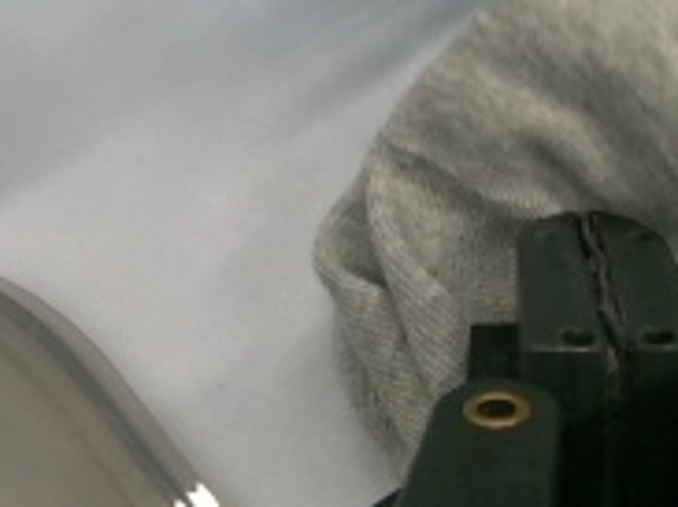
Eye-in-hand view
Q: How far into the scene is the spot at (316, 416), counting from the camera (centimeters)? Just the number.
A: 12
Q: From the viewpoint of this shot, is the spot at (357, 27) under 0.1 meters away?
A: no
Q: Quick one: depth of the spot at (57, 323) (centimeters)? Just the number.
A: 12
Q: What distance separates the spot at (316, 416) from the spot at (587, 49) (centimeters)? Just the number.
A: 6
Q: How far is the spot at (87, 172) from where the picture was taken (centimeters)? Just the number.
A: 13
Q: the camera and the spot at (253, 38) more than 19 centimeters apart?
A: no
